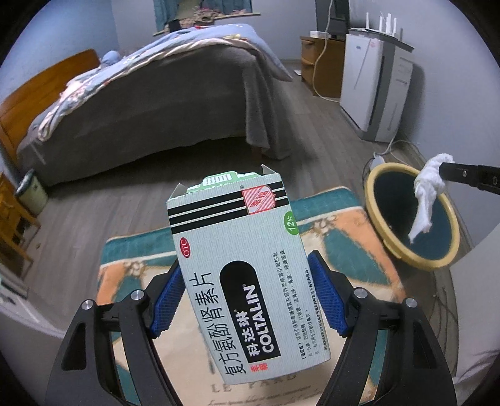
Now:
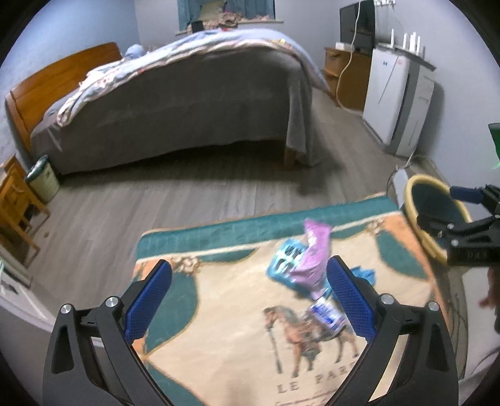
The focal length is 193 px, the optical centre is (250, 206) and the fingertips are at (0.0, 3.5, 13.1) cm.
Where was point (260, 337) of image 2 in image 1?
[195, 336]
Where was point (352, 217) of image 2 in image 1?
[297, 216]
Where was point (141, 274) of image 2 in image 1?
[102, 278]
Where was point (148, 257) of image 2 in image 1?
[107, 262]
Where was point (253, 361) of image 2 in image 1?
[189, 358]
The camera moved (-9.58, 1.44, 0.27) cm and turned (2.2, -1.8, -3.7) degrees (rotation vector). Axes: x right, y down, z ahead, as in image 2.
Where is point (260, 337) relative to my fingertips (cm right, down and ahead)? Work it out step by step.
Match in image 1: (195, 336)
Lens distortion: too large to triangulate
Estimated depth ≈ 20.9 cm
Right of the camera ≈ 1.3 cm
Down from the camera ≈ 17.1 cm
From the fingertips = (right, down, depth) − fingertips = (1.3, 17.1, 20.9) − (0.0, 3.5, 13.1) = (1.3, 13.6, 7.8) cm
Is that point where the fingertips would close? no
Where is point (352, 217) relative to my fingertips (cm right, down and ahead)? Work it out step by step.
Match in image 1: (297, 216)
Lens distortion: too large to triangulate
Estimated depth ≈ 30.5 cm
Right of the camera ≈ 18.0 cm
Down from the camera ≈ 2.0 cm
From the fingertips = (right, down, depth) − fingertips = (18.0, 2.0, 30.5) − (0.0, 3.5, 13.1) = (18.0, -1.5, 17.4) cm
Is that point where the fingertips would close? no
